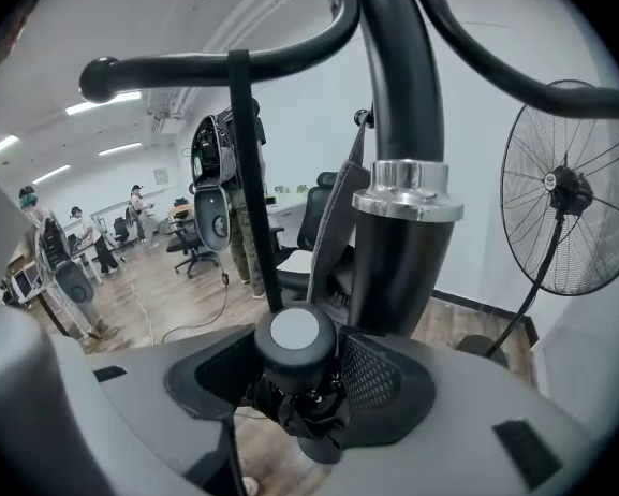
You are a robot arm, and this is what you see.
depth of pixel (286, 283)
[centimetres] The camera is 95.0 cm from pixel (286, 283).
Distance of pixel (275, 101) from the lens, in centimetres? 141.1 cm, roughly.
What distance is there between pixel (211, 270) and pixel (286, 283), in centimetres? Roughly 158.2 cm in a straight line.
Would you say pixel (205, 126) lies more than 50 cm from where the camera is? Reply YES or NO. YES
